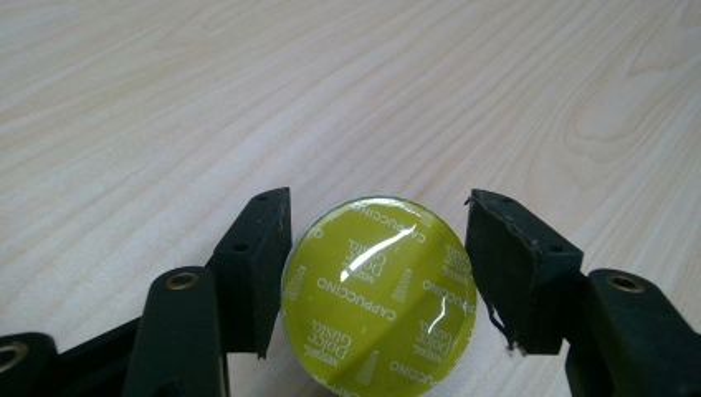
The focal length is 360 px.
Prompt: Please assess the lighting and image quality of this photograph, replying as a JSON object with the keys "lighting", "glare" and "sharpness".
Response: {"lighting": "moderate, with the gripper fingers appearing dark", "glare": "bright reflections on the shiny round lid", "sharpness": "slightly soft, but the larger printed lettering is legible"}

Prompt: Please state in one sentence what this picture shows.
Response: The picture shows a round, yellow-green Nescafé Dolce Gusto cappuccino capsule positioned between the two black fingers of a gripper, above a light wood-grain surface.

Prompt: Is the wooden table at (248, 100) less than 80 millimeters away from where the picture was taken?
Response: no

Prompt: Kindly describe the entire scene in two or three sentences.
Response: Two black, jointed gripper fingers extend from the lower left and lower right of the view, with a round yellow-green capsule between them. The capsule's shiny lid bears repeated white lettering, including the word "CAPPUCCINO". The background is a pale surface with a wood-grain pattern and no other objects on it.

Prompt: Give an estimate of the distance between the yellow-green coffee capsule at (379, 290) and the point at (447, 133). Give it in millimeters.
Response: 114

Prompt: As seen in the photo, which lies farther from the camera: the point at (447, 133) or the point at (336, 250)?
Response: point at (447, 133)

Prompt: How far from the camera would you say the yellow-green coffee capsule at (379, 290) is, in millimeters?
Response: 78

